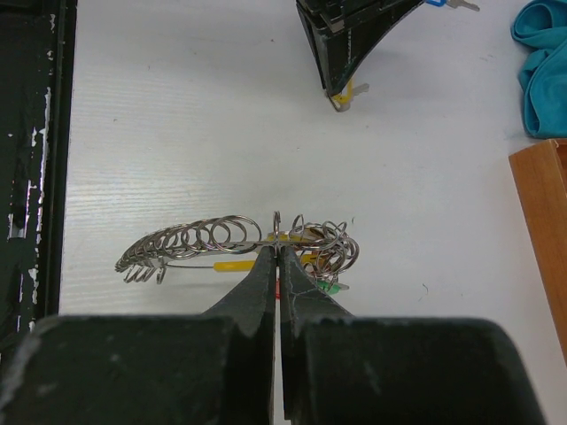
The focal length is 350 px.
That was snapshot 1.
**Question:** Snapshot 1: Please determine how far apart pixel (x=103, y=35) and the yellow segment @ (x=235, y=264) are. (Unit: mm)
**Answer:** 229 millimetres

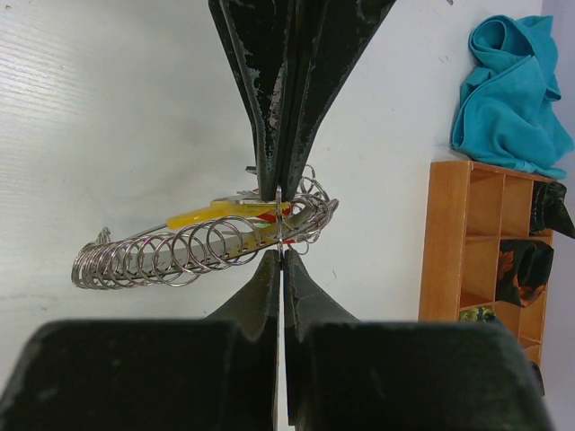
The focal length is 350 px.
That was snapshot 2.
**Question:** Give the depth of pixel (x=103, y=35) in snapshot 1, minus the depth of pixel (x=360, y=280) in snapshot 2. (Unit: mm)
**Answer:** -77 millimetres

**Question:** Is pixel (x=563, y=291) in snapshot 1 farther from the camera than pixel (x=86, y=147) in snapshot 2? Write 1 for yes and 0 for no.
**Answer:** 1

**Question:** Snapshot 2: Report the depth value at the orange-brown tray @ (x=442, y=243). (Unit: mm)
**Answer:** 412 millimetres

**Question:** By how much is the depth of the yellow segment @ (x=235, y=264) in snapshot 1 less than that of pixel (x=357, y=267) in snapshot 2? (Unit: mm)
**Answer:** 87 millimetres

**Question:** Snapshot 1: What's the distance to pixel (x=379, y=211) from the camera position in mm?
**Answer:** 330 millimetres

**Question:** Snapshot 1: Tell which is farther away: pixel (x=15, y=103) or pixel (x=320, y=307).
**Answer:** Pixel (x=15, y=103)

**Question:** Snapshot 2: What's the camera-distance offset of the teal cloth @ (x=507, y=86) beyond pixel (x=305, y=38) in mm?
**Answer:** 340 millimetres

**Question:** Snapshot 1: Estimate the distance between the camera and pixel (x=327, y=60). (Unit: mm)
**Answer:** 291 millimetres

